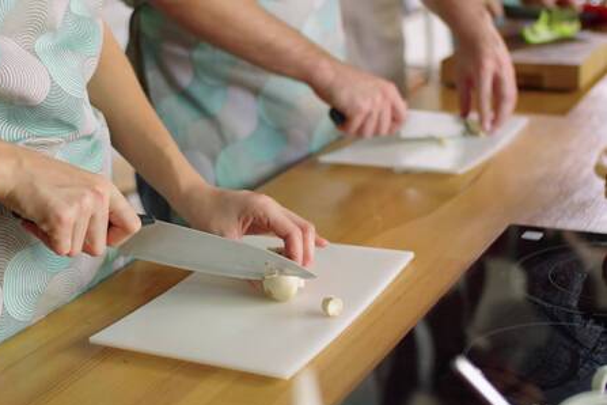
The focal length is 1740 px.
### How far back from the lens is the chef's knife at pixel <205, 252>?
1.90m

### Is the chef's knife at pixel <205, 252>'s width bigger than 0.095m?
No

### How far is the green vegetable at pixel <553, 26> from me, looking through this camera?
2.82m

